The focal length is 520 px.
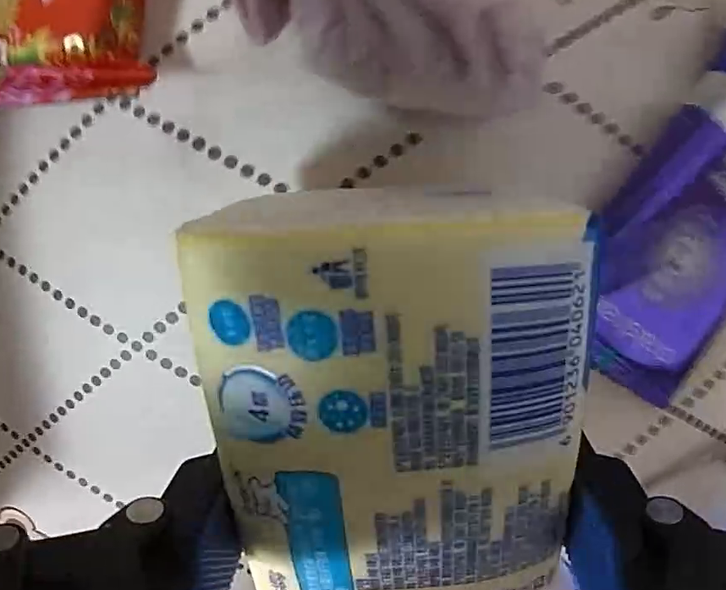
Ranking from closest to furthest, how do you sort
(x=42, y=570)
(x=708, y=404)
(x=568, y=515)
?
(x=42, y=570) < (x=568, y=515) < (x=708, y=404)

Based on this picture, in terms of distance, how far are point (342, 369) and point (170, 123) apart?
0.222 feet

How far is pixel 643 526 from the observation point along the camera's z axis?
6.9 centimetres

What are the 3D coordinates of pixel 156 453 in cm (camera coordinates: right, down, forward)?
(-5.2, 4.0, 12.0)

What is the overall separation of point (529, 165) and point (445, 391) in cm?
5.7

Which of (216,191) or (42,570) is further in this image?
(216,191)

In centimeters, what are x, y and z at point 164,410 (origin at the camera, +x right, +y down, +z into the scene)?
(-4.8, 2.8, 11.7)

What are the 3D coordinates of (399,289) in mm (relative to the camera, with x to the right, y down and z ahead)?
(5, -1, 69)

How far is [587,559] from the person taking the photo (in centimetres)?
7.5

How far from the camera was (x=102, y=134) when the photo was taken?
0.102 metres

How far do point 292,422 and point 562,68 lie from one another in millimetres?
89

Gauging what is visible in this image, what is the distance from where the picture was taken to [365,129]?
0.337ft

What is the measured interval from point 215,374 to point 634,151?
98 mm

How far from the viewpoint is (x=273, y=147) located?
0.340 ft

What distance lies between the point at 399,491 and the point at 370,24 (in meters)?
0.089

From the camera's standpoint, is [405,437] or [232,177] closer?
[405,437]

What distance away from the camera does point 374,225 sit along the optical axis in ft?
0.220

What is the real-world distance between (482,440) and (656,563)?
3.5 cm

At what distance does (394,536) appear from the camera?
8.2 centimetres

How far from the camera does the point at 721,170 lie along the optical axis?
0.096 m

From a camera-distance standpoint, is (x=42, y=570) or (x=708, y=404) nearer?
(x=42, y=570)

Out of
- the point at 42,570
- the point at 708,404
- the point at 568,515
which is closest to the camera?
the point at 42,570

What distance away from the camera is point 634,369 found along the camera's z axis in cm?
11.1
